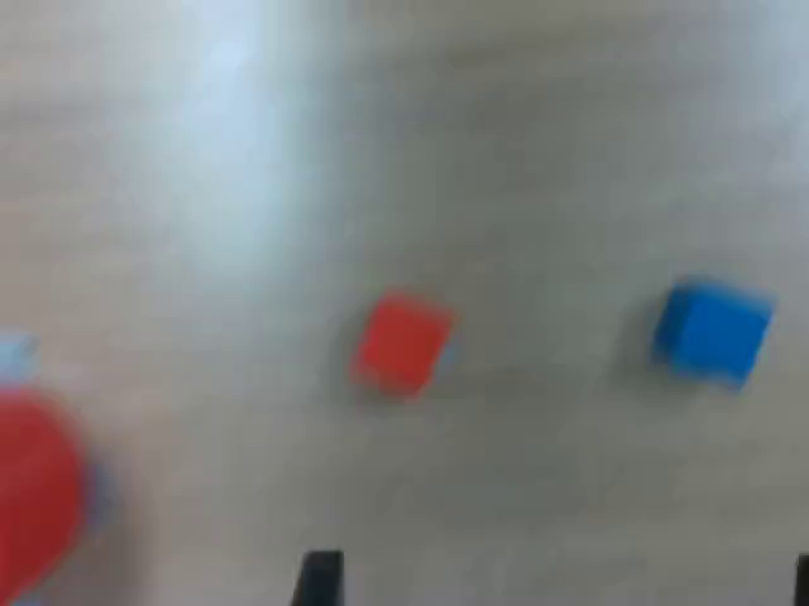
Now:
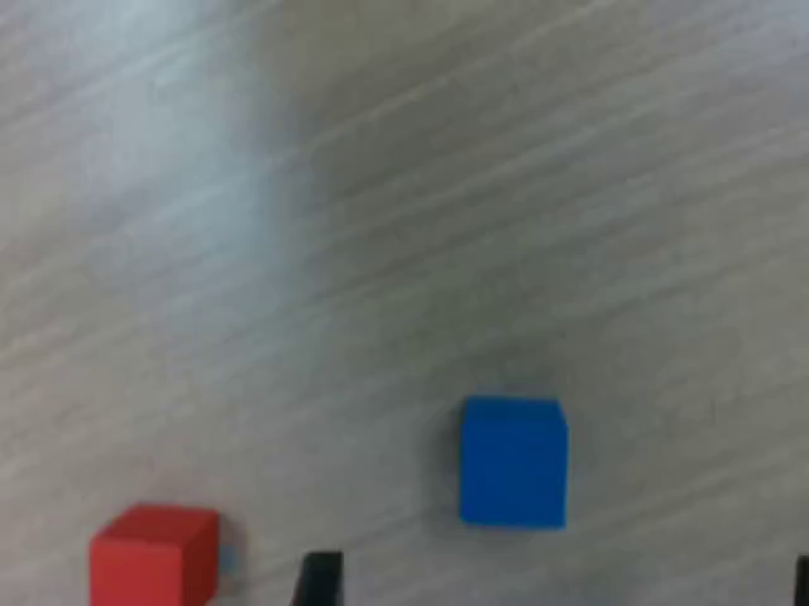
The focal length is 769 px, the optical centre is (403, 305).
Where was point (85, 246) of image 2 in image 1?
[421, 85]
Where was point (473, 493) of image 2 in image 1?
[694, 336]
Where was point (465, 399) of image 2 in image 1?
[675, 283]
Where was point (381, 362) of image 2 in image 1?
[619, 238]
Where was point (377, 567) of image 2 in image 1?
[564, 394]
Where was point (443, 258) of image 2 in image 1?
[692, 173]
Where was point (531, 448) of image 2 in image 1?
[746, 315]
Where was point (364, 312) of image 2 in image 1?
[619, 197]
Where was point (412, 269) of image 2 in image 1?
[667, 175]
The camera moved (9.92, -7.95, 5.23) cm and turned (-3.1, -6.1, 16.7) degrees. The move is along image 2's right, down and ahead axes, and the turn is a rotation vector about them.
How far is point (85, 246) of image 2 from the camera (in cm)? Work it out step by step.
In image 1: (421, 85)
Lens distortion: small
Without the rotation = (421, 85) rotated by (3.1, 6.1, -16.7) degrees = (432, 31)
Shift in x = 432 - 85 = 347 px
Pixels from centre = 432 - 403 = 29 px
Depth = (focal length * move right - pixels from centre * move ahead) / shift = (769 * 9.92 - 29 * 5.23) / 347 = (7628.48 - 151.67) / 347 = 7476.81 / 347 = 21.5 cm
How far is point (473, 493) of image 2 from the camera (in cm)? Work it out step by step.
In image 1: (694, 336)
Lens distortion: small
Without the rotation = (694, 336) rotated by (3.1, 6.1, -16.7) degrees = (782, 194)
Shift in x = 782 - 473 = 309 px
Pixels from centre = 782 - 403 = 379 px
Depth = (focal length * move right - pixels from centre * move ahead) / shift = (769 * 9.92 - 379 * 5.23) / 309 = (7628.48 - 1982.17) / 309 = 5646.31 / 309 = 18.3 cm
